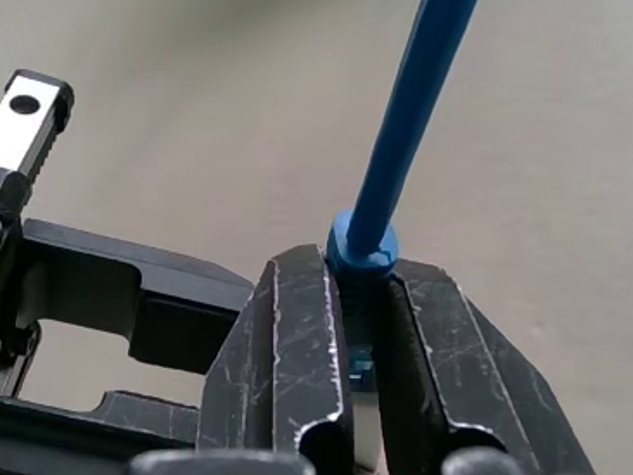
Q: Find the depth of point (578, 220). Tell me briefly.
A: Point (578, 220) is at a depth of 13 centimeters.
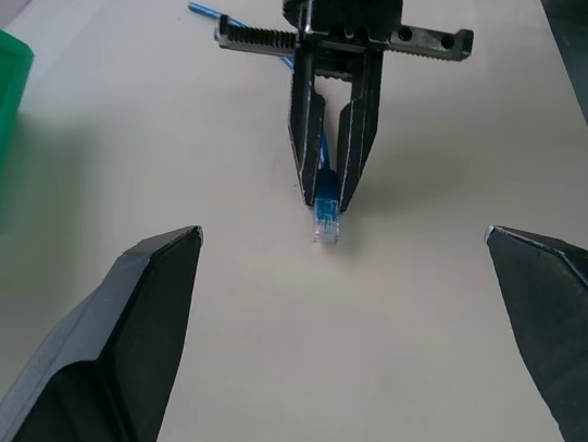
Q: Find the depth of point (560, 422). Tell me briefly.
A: Point (560, 422) is at a depth of 7 centimeters.
